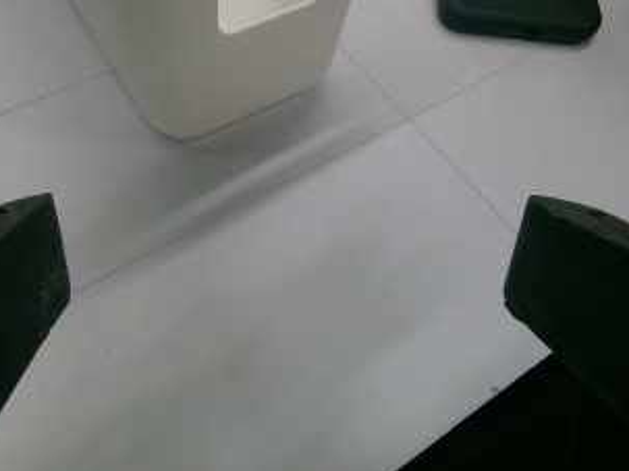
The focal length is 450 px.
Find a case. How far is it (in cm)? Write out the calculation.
Position in the image: (520, 19)
Edge pixels: (441, 22), (600, 22)
Apparent size = 600 - 441 = 159 px
Real size ≈ 7.6 cm
Depth = focal length * real size / apparent size = 450 * 7.6 / 159 = 21.5 cm
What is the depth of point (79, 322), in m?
0.158
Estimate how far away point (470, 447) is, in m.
0.146
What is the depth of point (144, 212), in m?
0.178
